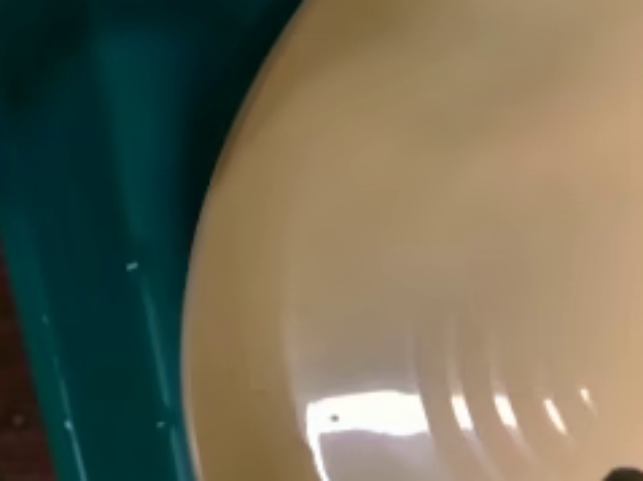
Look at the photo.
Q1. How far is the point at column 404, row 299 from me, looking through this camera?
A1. 143 millimetres, roughly.

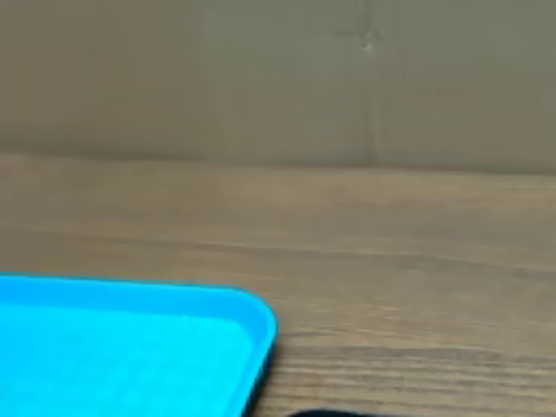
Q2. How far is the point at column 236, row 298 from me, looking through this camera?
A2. 445 millimetres, roughly.

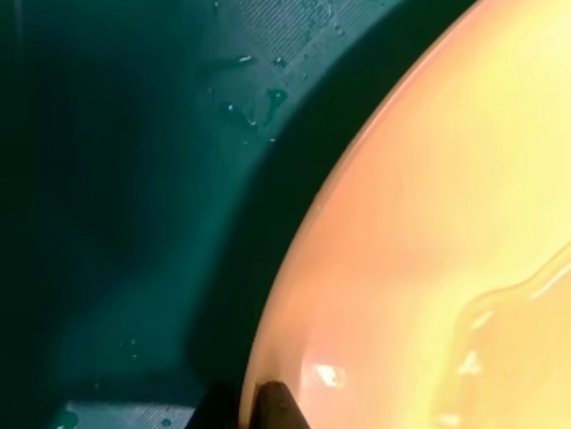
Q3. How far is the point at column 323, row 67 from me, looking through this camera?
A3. 86 millimetres, roughly.

